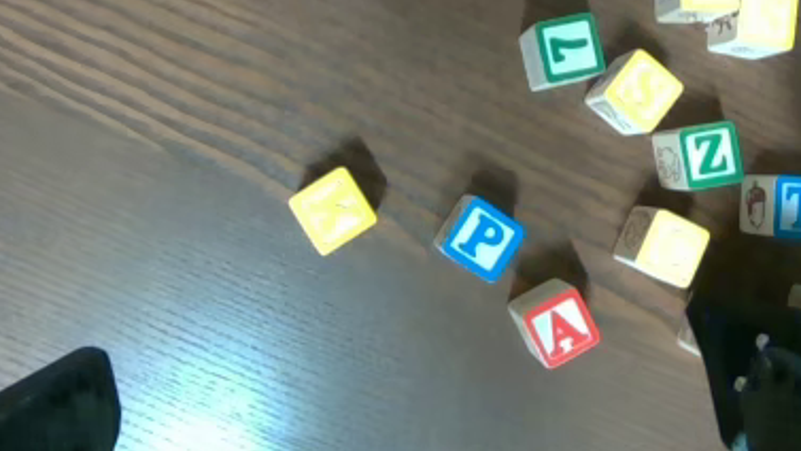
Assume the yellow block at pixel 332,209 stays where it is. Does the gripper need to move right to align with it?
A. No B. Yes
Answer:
A
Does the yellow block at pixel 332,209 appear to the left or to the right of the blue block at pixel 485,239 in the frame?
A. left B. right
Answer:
A
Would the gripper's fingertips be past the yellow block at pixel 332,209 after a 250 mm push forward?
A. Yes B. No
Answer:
A
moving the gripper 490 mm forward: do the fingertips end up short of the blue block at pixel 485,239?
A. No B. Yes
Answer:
A
